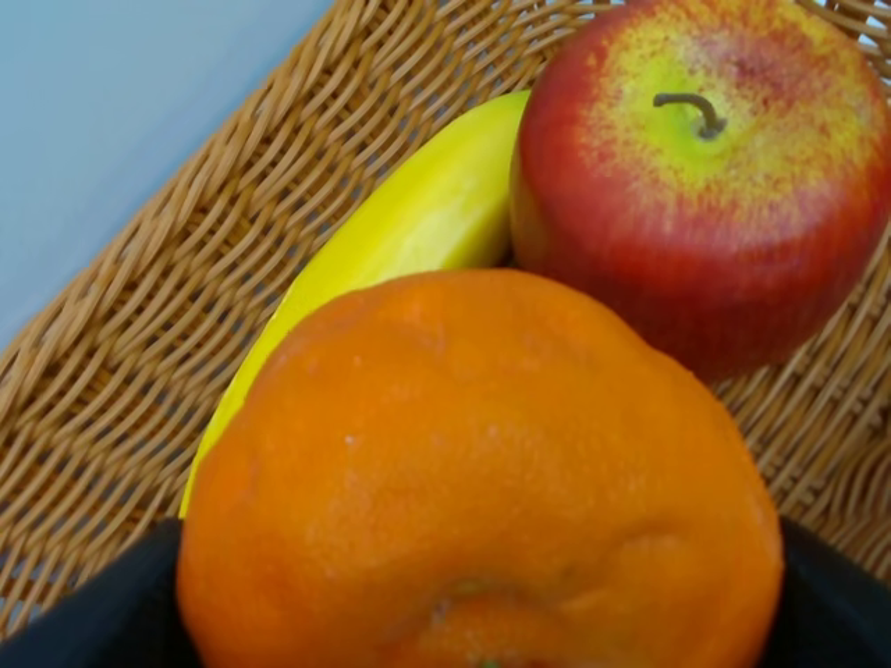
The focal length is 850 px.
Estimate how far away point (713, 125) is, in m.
0.15
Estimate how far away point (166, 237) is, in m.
0.19
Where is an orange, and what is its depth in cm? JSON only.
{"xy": [462, 473], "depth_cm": 7.6}
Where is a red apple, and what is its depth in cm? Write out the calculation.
Location: (719, 209)
Opposite edges: (547, 67), (866, 263)
Size in pixels = sqrt((866 - 547)^2 + (263 - 67)^2) = 374 px
Real size ≈ 6.9 cm
Distance = focal length * real size / size in pixels = 850 * 6.9 / 374 = 15.7 cm
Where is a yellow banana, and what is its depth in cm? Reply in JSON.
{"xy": [437, 215], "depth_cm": 18.5}
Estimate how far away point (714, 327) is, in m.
0.15
